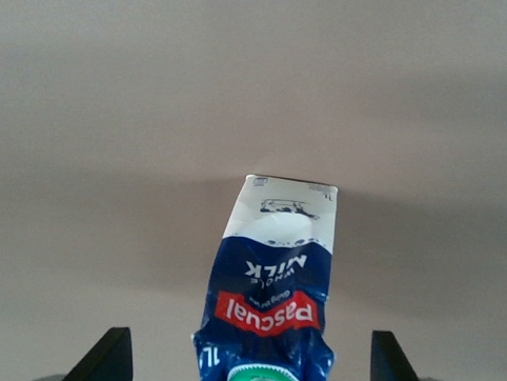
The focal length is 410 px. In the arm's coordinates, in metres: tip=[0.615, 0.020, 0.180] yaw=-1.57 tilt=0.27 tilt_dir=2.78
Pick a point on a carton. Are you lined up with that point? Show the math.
Carton: at (275, 297)
Going straight down, the gripper lands at: (268, 277)
Gap right in the picture ≈ 0.005 m
Gap up in the picture ≈ -0.001 m
Picture right, in the arm's axes = (cos(yaw), sin(yaw)) = (cos(-1.57), sin(-1.57)) = (0.001, -1.000)
Picture up, in the arm's axes = (-sin(yaw), cos(yaw)) = (1.000, 0.001)
Move = gap right · picture right + gap up · picture up = 0.005 · (0.001, -1.000) + (-0.001) · (1.000, 0.001) = (-0.001, -0.005) m
Target = tip + move = (0.615, 0.020) + (-0.001, -0.005) = (0.614, 0.015) m
Length of the move = √((-0.001)² + (-0.005)²) = 0.005 m
Lined up (within 0.02 m)? 0.005 < 0.02, so yes
